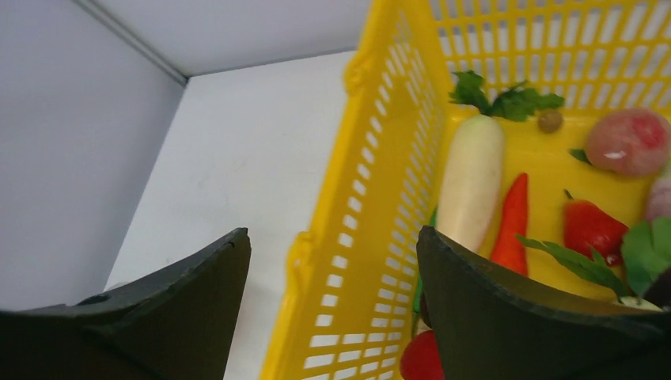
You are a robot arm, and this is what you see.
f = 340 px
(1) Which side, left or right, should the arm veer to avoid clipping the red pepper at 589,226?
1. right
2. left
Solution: 2
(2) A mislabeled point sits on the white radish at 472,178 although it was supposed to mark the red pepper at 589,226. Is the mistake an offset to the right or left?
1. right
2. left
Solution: 2
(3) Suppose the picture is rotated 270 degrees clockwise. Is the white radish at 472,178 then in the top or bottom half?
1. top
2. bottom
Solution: 1
